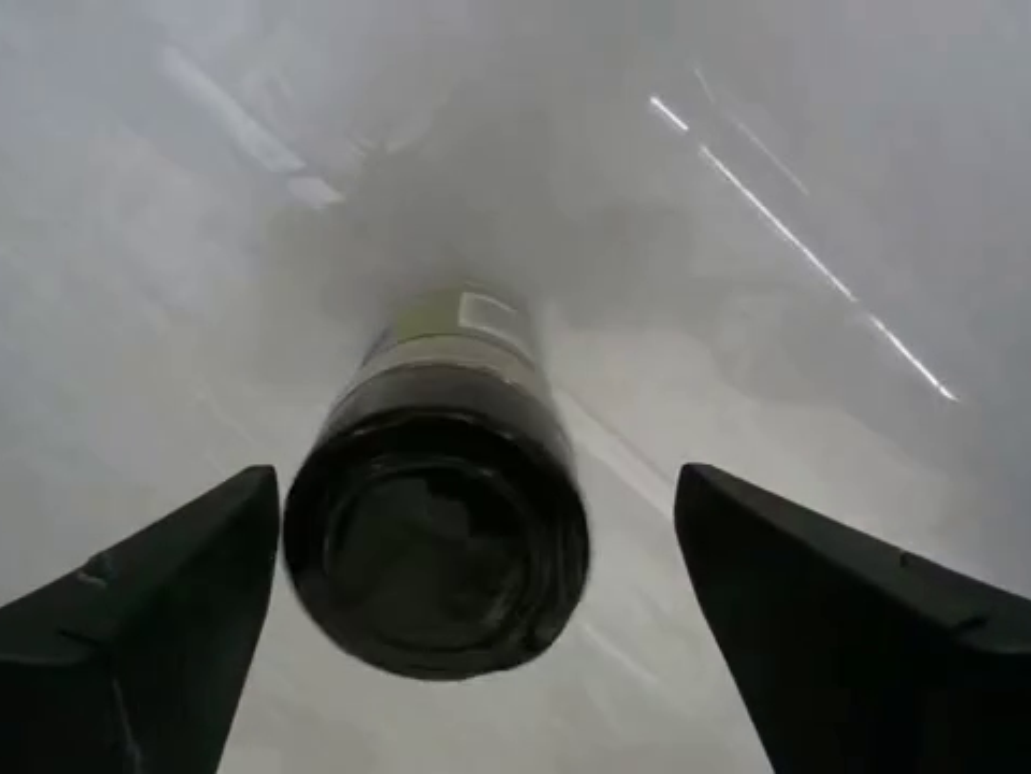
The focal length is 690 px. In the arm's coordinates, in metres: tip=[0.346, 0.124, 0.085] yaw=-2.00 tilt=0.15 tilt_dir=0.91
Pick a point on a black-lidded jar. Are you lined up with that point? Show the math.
Black-lidded jar: pixel (434, 508)
Going straight down, the gripper lands at: (497, 503)
Error right in the picture ≈ -0.008 m
Error up in the picture ≈ 0.005 m
Picture right, in the arm's axes = (cos(yaw), sin(yaw)) = (cos(-2.00), sin(-2.00)) = (-0.416, -0.909)
Picture up, in the arm's axes = (-sin(yaw), cos(yaw)) = (0.909, -0.416)
Move = error right × picture right + error up × picture up = -0.008 × (-0.416, -0.909) + 0.005 × (0.909, -0.416) = (0.008, 0.005) m
New position = tip + move = (0.346, 0.124) + (0.008, 0.005) = (0.354, 0.129) m
Length of the move = √(0.008² + 0.005²) = 0.009 m
Lined up (within 0.02 m)? 0.009 < 0.02, so yes
